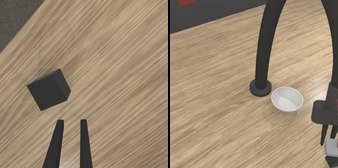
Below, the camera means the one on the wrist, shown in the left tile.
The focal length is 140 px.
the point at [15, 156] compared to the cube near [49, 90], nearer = cube near [49, 90]
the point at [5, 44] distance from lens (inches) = 25
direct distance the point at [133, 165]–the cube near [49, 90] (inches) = 7
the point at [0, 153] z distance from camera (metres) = 0.22
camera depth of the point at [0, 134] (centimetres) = 21
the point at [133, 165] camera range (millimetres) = 217
